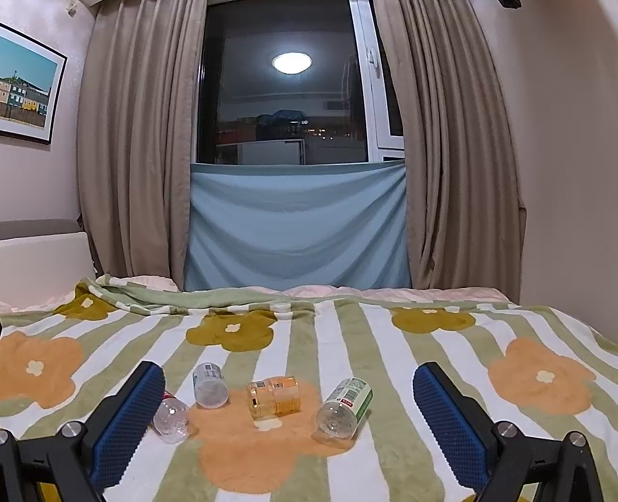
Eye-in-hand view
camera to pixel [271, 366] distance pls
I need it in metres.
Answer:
roughly 0.617 m
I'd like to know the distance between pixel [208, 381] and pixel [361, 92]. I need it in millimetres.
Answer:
roughly 1520 mm
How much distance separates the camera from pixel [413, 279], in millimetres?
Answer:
roughly 1314 mm
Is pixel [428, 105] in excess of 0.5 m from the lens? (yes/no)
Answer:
yes
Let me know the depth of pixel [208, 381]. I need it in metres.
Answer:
roughly 0.455 m
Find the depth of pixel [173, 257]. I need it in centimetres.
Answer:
roughly 126.7 cm
